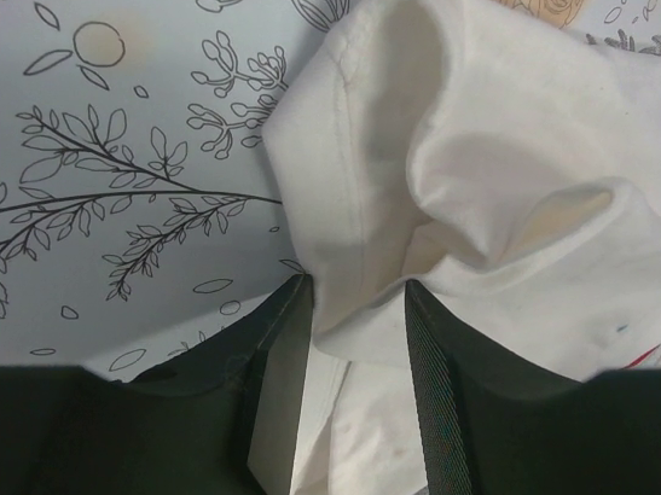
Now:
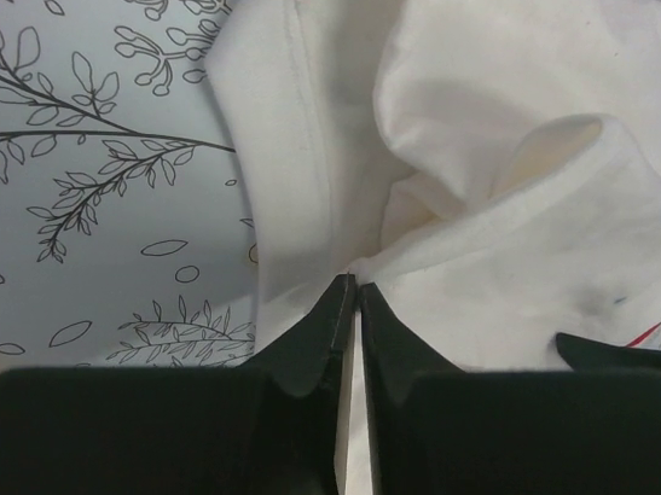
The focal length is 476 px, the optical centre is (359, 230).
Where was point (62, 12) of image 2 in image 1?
[146, 95]
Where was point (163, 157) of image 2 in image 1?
[219, 210]
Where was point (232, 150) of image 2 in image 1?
[279, 202]
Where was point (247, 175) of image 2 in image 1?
[289, 223]
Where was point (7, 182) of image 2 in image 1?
[89, 235]
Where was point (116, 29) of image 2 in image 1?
[189, 106]
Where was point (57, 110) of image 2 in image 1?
[135, 175]
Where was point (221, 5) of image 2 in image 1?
[278, 82]
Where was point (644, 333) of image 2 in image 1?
[643, 355]
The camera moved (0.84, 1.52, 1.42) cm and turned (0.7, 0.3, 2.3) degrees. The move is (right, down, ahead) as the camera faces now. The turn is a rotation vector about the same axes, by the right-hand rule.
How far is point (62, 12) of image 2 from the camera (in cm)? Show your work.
Match in image 1: (146, 95)
Lens distortion: small
With the camera's turn undone = (146, 95) rotated by (-0.7, -0.3, -2.3) degrees = (139, 110)
Shift in y = 110 - 12 = 98 px
Pixels from centre = 110 - 230 = -120 px
Depth = (focal length * move down - pixels from centre * move ahead) / shift = (476 * 1.52 - (-120) * 1.42) / 98 = (723.52 - (-170.4)) / 98 = 893.92 / 98 = 9.1 cm
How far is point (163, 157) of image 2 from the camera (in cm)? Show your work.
Match in image 1: (219, 210)
Lens distortion: small
With the camera's turn undone = (219, 210) rotated by (-0.7, -0.3, -2.3) degrees = (216, 221)
Shift in y = 221 - 157 = 64 px
Pixels from centre = 221 - 230 = -9 px
Depth = (focal length * move down - pixels from centre * move ahead) / shift = (476 * 1.52 - (-9) * 1.42) / 64 = (723.52 - (-12.78)) / 64 = 736.3 / 64 = 11.5 cm
